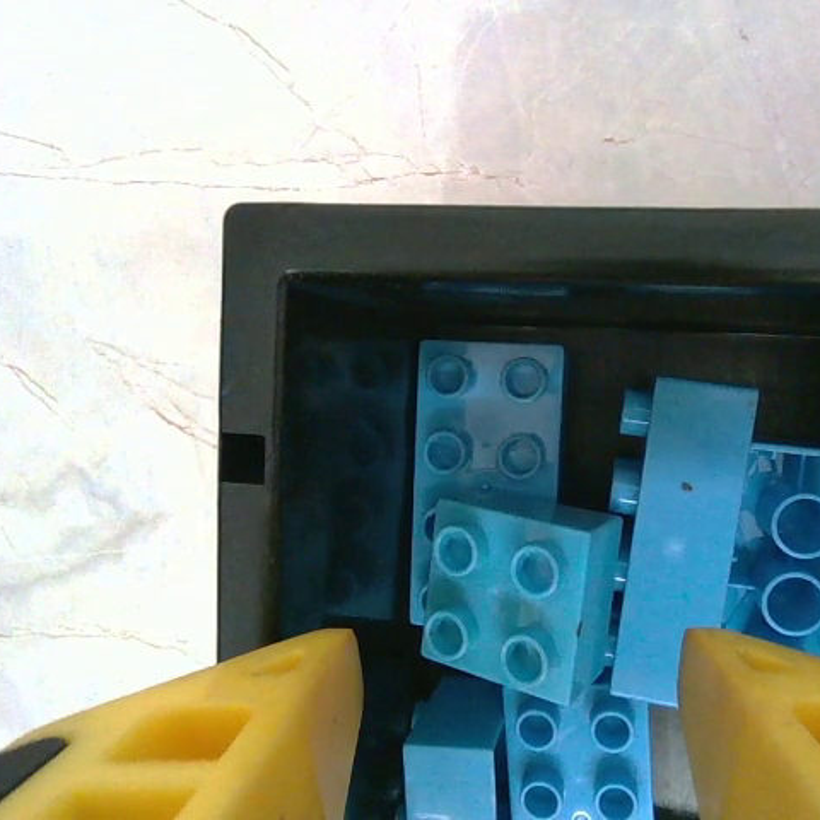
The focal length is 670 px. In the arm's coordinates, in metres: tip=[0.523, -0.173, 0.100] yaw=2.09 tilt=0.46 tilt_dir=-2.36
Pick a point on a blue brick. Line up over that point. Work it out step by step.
Blue brick: pixel (581, 755)
Where the gripper would land: (538, 603)
Error right in the image: about 0.006 m
Error up in the image: about -0.039 m
Image right, in the arm's axes = (cos(yaw), sin(yaw)) = (cos(2.09), sin(2.09)) = (-0.496, 0.868)
Image up, in the arm's axes = (-sin(yaw), cos(yaw)) = (-0.868, -0.496)
Move = error right * image right + error up * image up = 0.006 * (-0.496, 0.868) + (-0.039) * (-0.868, -0.496) = (0.031, 0.025) m
New position = tip + move = (0.523, -0.173) + (0.031, 0.025) = (0.554, -0.148) m
Length of the move = sqrt(0.031^2 + 0.025^2) = 0.040 m
Lined up already (within 0.02 m)? 0.040 >= 0.02, so no
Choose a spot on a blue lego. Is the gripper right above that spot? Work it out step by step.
Blue lego: pixel (486, 397)
Where the gripper would land: (538, 603)
Error right in the image: about -0.013 m
Error up in the image: about 0.038 m
Image right, in the arm's axes = (cos(yaw), sin(yaw)) = (cos(2.09), sin(2.09)) = (-0.496, 0.868)
Image up, in the arm's axes = (-sin(yaw), cos(yaw)) = (-0.868, -0.496)
Move = error right * image right + error up * image up = -0.013 * (-0.496, 0.868) + 0.038 * (-0.868, -0.496) = (-0.027, -0.030) m
New position = tip + move = (0.523, -0.173) + (-0.027, -0.030) = (0.496, -0.203) m
Length of the move = sqrt((-0.027)^2 + (-0.030)^2) = 0.040 m
Lined up (within 0.02 m)? 0.040 >= 0.02, so no
